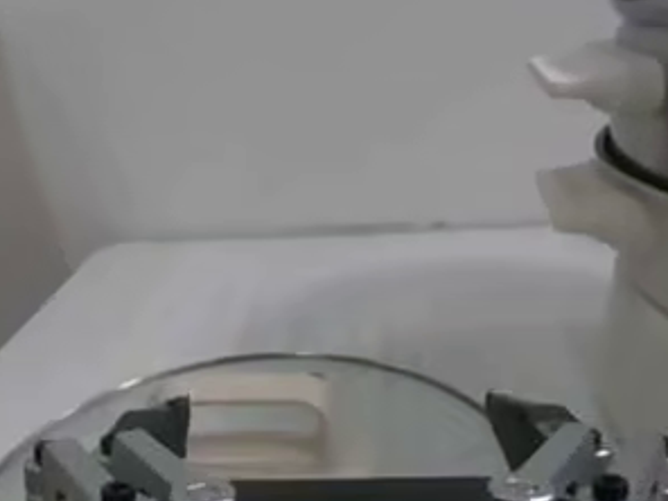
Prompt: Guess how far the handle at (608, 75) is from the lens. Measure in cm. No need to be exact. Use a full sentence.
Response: The image puts the handle at (608, 75) at a depth of 30 centimeters.

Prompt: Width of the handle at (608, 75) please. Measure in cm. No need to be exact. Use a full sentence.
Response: The estimated width of the handle at (608, 75) is 5 centimeters.

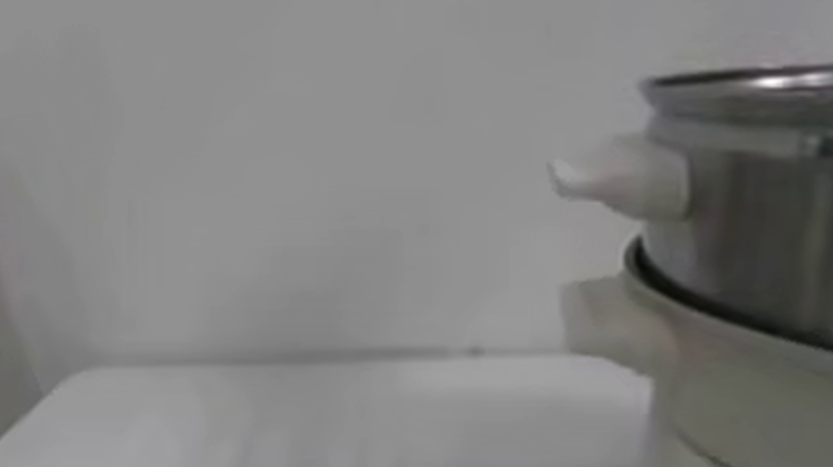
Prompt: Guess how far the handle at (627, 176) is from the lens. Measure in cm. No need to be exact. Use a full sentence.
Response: The image puts the handle at (627, 176) at a depth of 31 centimeters.

